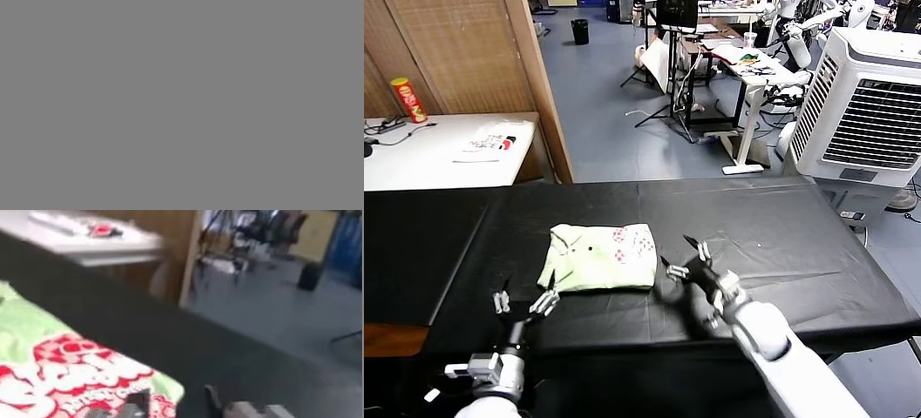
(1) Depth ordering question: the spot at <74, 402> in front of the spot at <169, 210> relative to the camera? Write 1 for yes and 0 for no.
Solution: 1
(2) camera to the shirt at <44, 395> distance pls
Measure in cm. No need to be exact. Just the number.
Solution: 22
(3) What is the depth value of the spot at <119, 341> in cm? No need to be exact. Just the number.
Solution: 39
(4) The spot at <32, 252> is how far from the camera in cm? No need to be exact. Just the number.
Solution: 65
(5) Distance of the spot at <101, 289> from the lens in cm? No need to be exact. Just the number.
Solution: 54
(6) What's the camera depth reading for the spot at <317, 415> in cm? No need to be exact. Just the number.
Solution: 35
